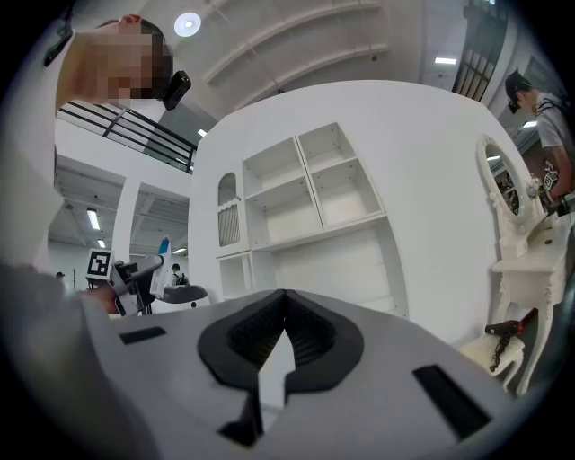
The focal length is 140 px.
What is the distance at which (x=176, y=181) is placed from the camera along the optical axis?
170.6cm

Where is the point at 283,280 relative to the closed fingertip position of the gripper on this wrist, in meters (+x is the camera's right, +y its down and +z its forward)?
(-0.023, 0.336, 0.802)

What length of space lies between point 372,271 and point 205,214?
1713 millimetres

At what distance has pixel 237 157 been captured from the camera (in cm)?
136.2

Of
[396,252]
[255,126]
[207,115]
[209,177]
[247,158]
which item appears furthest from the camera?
[207,115]

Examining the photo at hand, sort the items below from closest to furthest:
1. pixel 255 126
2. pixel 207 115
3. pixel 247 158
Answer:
1. pixel 247 158
2. pixel 255 126
3. pixel 207 115

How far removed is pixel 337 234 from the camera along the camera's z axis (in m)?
0.712

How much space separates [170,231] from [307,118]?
445.4 cm

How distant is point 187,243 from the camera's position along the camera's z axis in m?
4.346

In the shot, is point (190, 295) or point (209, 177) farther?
point (209, 177)

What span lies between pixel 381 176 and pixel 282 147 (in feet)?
2.190

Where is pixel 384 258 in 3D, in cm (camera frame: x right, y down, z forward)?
(55.4, 19.0, 67.5)

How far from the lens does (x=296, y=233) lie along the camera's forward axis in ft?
2.926

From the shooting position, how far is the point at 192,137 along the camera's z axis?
372.0 centimetres

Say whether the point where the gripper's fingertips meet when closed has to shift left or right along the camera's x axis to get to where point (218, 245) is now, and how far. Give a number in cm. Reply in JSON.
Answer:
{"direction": "left", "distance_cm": 43.9}

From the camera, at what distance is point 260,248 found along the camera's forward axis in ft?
2.343

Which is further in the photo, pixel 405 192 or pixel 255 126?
pixel 255 126

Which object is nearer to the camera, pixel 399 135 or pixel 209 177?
pixel 399 135

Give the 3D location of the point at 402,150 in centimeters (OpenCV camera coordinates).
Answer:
(76.2, -49.9, 67.7)

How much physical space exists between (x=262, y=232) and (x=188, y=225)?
1483mm

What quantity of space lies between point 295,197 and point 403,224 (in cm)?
68.9

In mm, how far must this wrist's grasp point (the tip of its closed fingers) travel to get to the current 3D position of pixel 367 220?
562

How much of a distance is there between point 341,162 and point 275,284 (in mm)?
826

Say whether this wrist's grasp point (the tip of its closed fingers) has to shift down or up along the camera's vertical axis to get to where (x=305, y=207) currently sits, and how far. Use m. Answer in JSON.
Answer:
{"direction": "up", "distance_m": 0.175}

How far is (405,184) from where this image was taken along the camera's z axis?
65.1 cm

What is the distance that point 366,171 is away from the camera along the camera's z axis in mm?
567

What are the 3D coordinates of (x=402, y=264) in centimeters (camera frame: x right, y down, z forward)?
(47.1, 16.1, 44.6)
